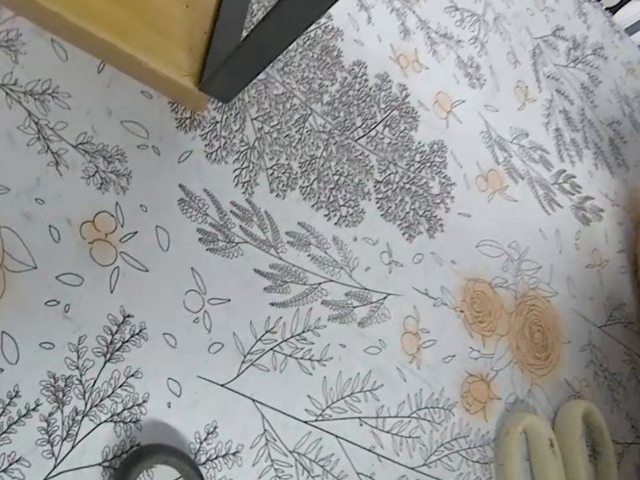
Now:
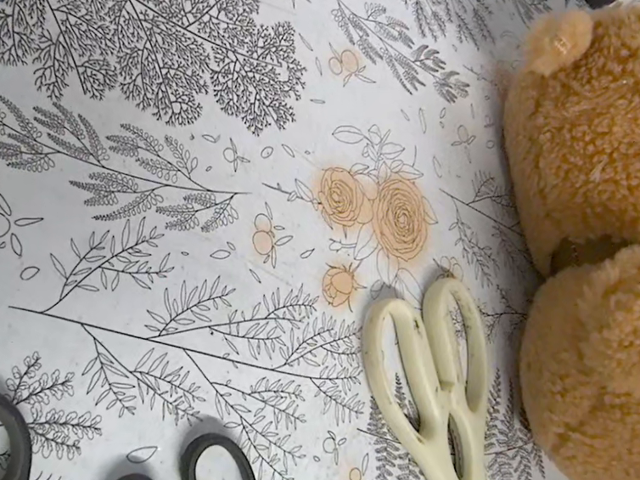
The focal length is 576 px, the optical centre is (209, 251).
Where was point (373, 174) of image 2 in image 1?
[511, 288]
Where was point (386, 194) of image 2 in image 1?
[523, 309]
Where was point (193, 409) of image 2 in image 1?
out of view
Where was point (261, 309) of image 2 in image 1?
[404, 407]
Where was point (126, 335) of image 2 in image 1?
[288, 415]
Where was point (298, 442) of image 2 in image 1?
out of view
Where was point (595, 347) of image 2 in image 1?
out of view
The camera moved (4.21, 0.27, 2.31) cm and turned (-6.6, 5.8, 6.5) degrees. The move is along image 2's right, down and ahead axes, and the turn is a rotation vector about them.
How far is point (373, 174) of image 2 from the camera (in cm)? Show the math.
Match in image 1: (511, 288)
Lens distortion: small
With the camera's turn undone = (511, 288) rotated by (6.6, -5.8, -6.5) degrees = (439, 192)
Shift in x = 439 − 373 = 66 px
Pixels from centre = 439 − 209 = 230 px
Depth = (focal length × move right − pixels from centre × move ahead) ÷ shift = (576 × 4.21 − 230 × 2.31) ÷ 66 = (2424.96 − 531.3) ÷ 66 = 1893.66 ÷ 66 = 28.7 cm
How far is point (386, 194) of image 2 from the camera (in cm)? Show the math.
Match in image 1: (523, 309)
Lens distortion: small
With the camera's turn undone = (523, 309) rotated by (6.6, -5.8, -6.5) degrees = (451, 210)
Shift in x = 451 − 386 = 65 px
Pixels from centre = 451 − 209 = 242 px
Depth = (focal length × move right − pixels from centre × move ahead) ÷ shift = (576 × 4.21 − 242 × 2.31) ÷ 65 = (2424.96 − 559.02) ÷ 65 = 1865.94 ÷ 65 = 28.7 cm
